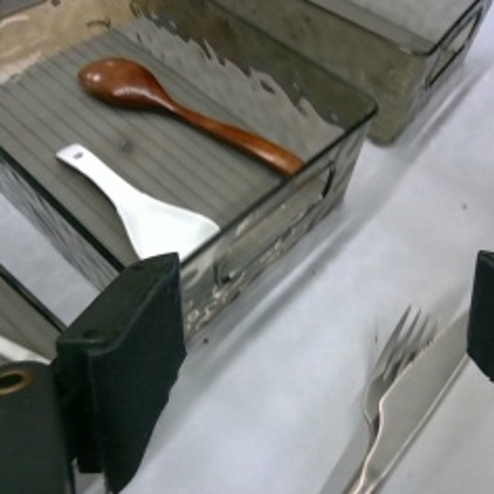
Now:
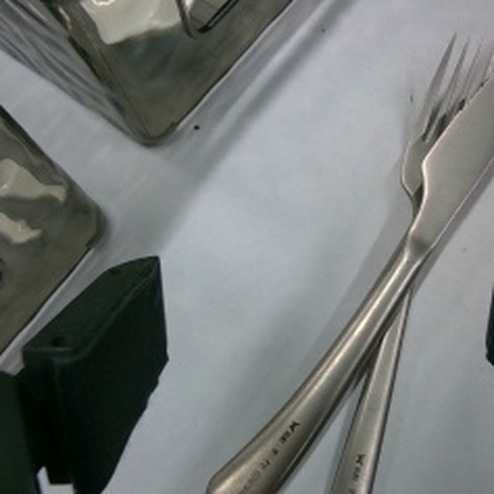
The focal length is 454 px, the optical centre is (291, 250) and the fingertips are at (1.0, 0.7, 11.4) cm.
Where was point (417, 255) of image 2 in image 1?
[371, 480]
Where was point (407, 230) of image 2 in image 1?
[364, 458]
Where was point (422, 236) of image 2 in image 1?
[375, 464]
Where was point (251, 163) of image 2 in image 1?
[245, 378]
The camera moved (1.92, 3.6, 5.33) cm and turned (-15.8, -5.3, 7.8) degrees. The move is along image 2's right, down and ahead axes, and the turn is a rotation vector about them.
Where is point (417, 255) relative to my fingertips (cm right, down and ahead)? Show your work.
In image 1: (371, 480)
Lens distortion: small
Corrected for the turn = (371, 480) rotated by (15.8, 5.3, -7.8) degrees = (427, 328)
Parallax in y = 328 - 255 = 73 px
Pixels from centre = 328 - 250 = 78 px
Depth = (focal length × move down - pixels from centre × move ahead) / parallax = (454 × 3.6 - 78 × 5.33) / 73 = (1634.4 - 415.74) / 73 = 1218.66 / 73 = 16.7 cm
Right of the camera = (x - centre x) × depth / focal length = (417 - 291) × 16.7 / 454 = 4.6 cm
Down from the camera = (y - centre y) × depth / focal length = (255 - 250) × 16.7 / 454 = 0.2 cm
Offset = (right, down, depth) - fingertips = (4.6, 0.2, 16.7) - (1.0, 0.7, 11.4) = (3.6, -0.5, 5.3) cm
Would closing now pinch that exact spot? no
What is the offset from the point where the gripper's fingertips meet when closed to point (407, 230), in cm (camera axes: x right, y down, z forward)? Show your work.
In image 1: (364, 458)
Lens distortion: small
Corrected for the turn = (364, 458) rotated by (15.8, 5.3, -7.8) degrees = (418, 310)
Parallax in y = 310 - 230 = 80 px
Pixels from centre = 310 - 250 = 60 px
Depth = (focal length × move down - pixels from centre × move ahead) / parallax = (454 × 3.6 - 60 × 5.33) / 80 = (1634.4 - 319.8) / 80 = 1314.6 / 80 = 16.4 cm
Right of the camera = (x - centre x) × depth / focal length = (407 - 291) × 16.4 / 454 = 4.2 cm
Down from the camera = (y - centre y) × depth / focal length = (230 - 250) × 16.4 / 454 = -0.7 cm
Offset = (right, down, depth) - fingertips = (4.2, -0.7, 16.4) - (1.0, 0.7, 11.4) = (3.2, -1.4, 5.0) cm
Would closing now pinch that exact spot? no
